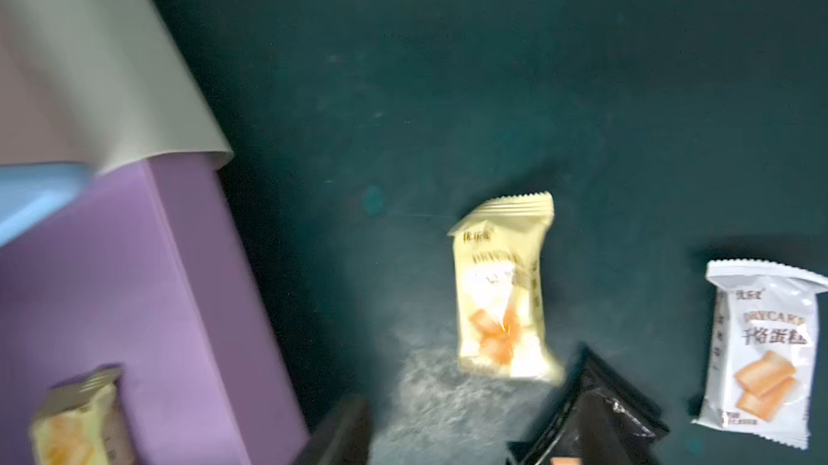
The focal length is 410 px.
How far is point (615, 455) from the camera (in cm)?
7.3
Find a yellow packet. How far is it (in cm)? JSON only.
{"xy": [498, 236], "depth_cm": 19.0}
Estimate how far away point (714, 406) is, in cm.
21.2
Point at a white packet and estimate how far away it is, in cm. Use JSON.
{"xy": [764, 342], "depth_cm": 20.3}
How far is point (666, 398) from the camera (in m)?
0.22
